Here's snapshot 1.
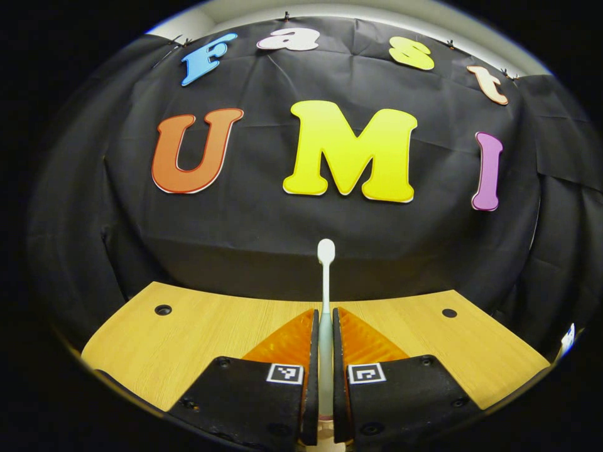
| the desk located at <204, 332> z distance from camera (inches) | 13 |
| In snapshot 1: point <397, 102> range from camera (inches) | 17 |
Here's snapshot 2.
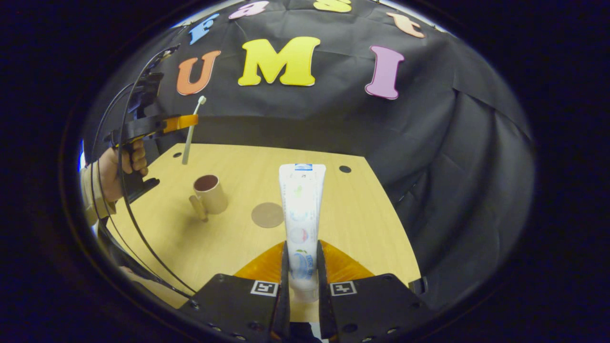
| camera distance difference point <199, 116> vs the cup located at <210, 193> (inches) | 11 |
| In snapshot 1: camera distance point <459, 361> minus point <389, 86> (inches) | -8 |
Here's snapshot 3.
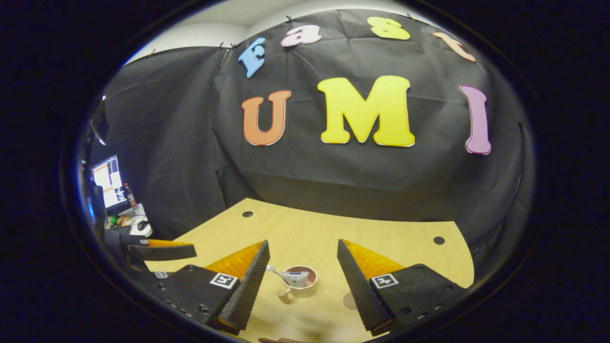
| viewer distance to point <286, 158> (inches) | 26 |
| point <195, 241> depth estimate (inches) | 17 |
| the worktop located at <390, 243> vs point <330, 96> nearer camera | worktop located at <390, 243> |
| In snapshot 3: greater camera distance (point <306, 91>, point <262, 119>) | point <262, 119> |
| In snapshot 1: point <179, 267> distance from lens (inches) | 19 |
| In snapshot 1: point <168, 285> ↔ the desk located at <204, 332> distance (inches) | 10 |
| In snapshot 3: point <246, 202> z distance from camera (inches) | 30 |
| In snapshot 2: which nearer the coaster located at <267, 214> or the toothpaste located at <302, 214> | toothpaste |
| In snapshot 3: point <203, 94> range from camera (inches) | 23 |
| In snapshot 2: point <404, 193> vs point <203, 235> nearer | point <203, 235> |
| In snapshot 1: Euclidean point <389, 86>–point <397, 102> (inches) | 3 |
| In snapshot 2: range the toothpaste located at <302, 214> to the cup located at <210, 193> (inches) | 12 |
